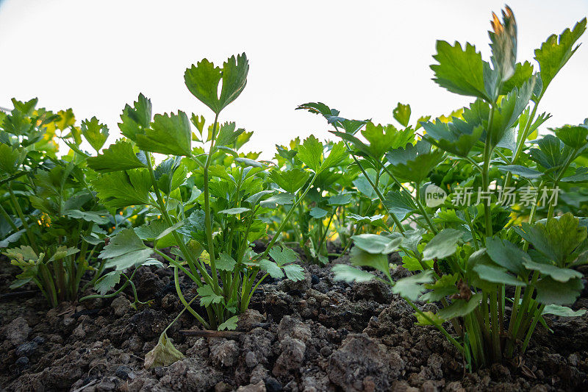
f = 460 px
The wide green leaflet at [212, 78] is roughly 47mm across.
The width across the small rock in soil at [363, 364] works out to 55mm.
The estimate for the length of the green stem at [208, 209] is 138mm.
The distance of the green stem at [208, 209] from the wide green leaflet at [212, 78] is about 98mm.
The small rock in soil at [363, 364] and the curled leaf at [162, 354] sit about 158mm from each other.
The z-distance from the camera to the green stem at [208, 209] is 356mm.
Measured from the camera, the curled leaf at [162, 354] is 368mm away.
